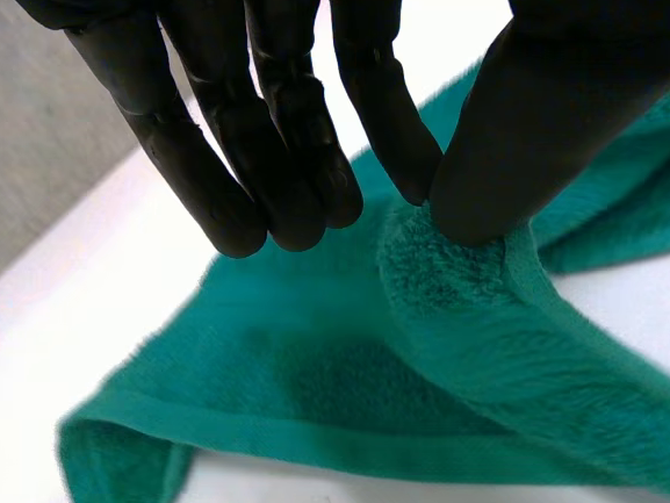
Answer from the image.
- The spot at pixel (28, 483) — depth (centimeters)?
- approximately 31.2 cm
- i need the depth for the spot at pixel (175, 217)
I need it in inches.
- approximately 17.7 in
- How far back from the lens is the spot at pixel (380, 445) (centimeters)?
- approximately 19.0 cm
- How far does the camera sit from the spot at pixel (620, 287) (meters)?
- approximately 0.176 m
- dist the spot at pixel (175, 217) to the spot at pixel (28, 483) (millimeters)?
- approximately 241 mm
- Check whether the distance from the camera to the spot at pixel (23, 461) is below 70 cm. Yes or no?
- yes
